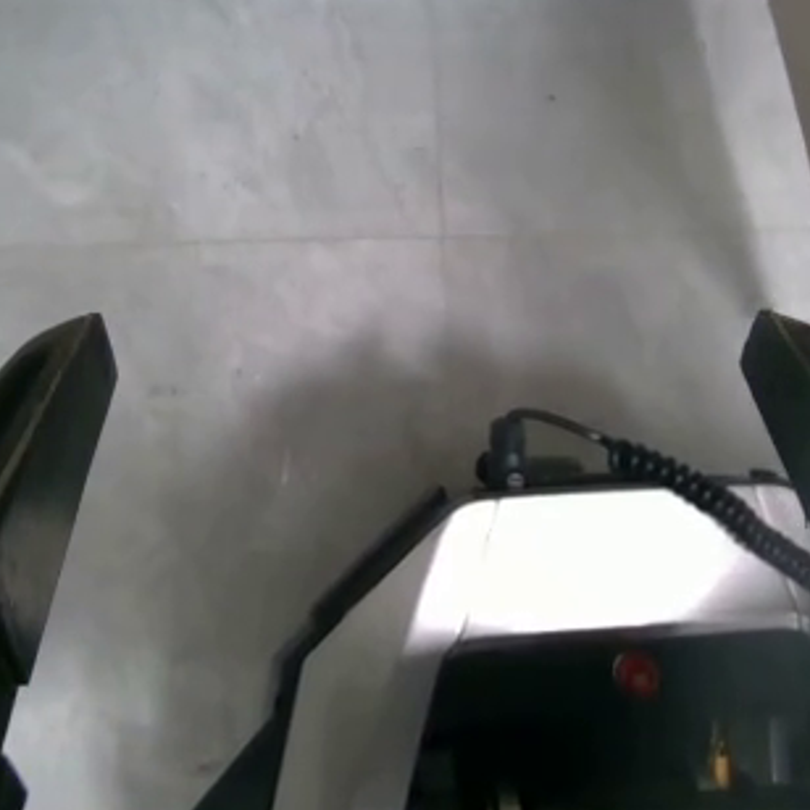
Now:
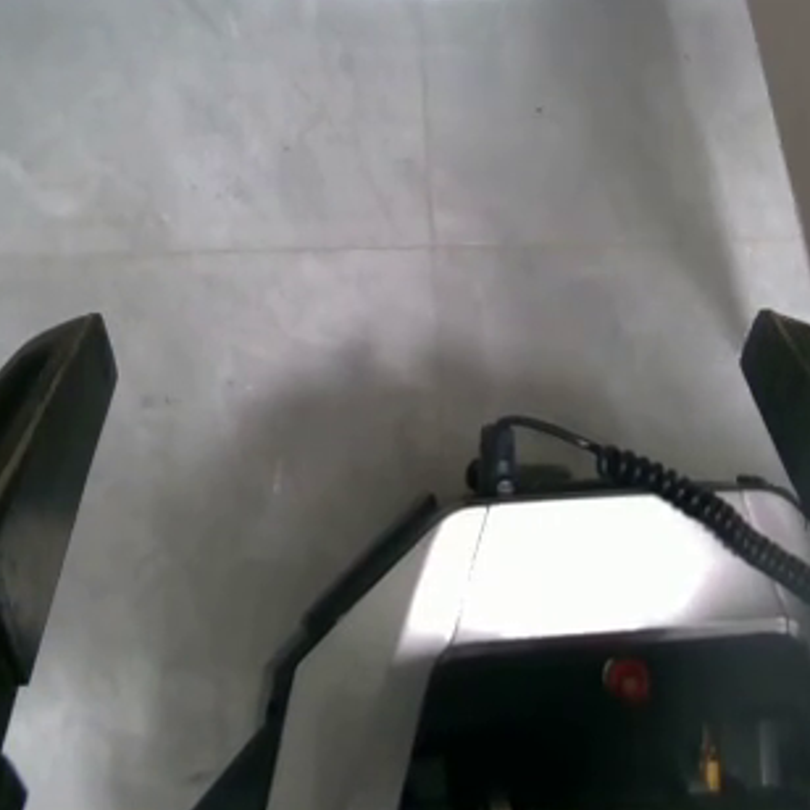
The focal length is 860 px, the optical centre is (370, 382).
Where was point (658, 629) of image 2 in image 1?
[668, 625]
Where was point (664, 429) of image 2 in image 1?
[675, 422]
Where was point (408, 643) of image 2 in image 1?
[417, 636]
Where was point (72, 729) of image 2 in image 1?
[80, 720]
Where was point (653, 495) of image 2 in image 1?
[665, 489]
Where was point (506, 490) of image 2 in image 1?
[516, 483]
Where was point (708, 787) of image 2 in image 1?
[718, 783]
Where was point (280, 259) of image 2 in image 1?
[289, 249]
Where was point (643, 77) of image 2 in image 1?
[657, 65]
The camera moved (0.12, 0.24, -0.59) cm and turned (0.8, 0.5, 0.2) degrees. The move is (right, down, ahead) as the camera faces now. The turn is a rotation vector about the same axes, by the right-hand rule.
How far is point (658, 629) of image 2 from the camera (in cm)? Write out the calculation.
In image 1: (668, 625)
Lens distortion: small
Without the rotation = (668, 625) rotated by (-0.8, -0.5, -0.2) degrees = (662, 636)
Shift in y = 636 - 629 = 7 px, too small to triangulate
Depth by eye ≈ 56.5 cm
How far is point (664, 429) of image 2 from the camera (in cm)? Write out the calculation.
In image 1: (675, 422)
Lens distortion: small
Without the rotation = (675, 422) rotated by (-0.8, -0.5, -0.2) degrees = (667, 433)
Shift in y = 433 - 429 = 4 px, too small to triangulate
Depth by eye ≈ 83.5 cm
